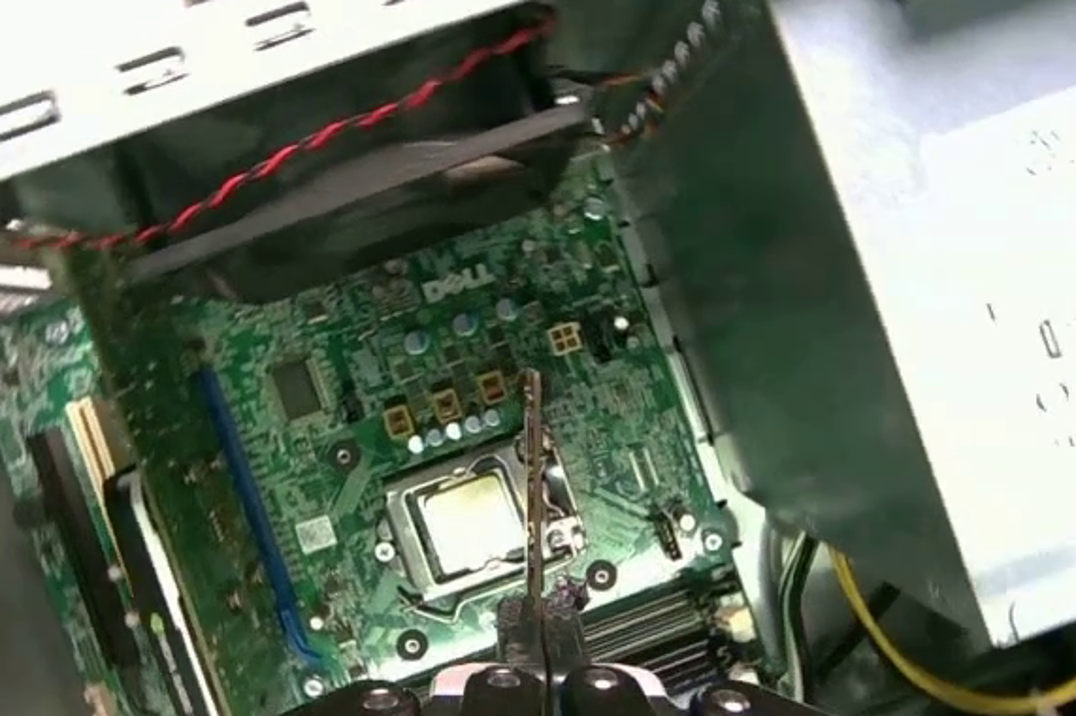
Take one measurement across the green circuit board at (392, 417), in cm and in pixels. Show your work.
Actual size ≈ 17.9 cm
Opposite edges: (150, 496), (652, 333)
Apparent size = √((652 - 150)² + (496 - 333)²) = 528 px
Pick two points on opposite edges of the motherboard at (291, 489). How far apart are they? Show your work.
Actual size ≈ 24.7 cm
Opposite edges: (36, 538), (686, 414)
Apparent size = √((686 - 36)² + (538 - 414)²) = 662 px
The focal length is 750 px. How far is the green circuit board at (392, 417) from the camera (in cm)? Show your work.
Depth = focal length × actual size / apparent size = 750 × 17.9 / 528 = 25.4 cm
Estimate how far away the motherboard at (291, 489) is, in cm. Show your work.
Depth = focal length × actual size / apparent size = 750 × 24.7 / 662 = 28.0 cm
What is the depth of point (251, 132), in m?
0.134
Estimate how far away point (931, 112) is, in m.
0.139
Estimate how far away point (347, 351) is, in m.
0.279
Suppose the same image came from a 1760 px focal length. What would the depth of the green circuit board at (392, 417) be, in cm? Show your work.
Depth = focal length × actual size / apparent size = 1760 × 17.9 / 528 = 59.7 cm
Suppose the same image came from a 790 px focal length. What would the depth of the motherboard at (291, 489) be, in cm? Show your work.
Depth = focal length × actual size / apparent size = 790 × 24.7 / 662 = 29.5 cm
